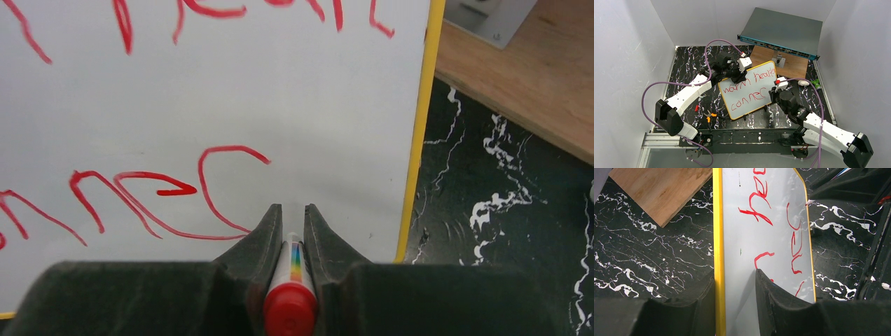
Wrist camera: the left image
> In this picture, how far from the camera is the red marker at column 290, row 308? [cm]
6.6 centimeters
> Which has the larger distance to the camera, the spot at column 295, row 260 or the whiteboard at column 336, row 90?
the whiteboard at column 336, row 90
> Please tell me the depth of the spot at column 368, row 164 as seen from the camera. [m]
0.173 meters
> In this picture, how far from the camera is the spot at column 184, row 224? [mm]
192 millimeters
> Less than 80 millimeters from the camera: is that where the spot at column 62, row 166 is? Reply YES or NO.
NO
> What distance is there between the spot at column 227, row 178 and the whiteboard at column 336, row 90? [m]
0.077 meters
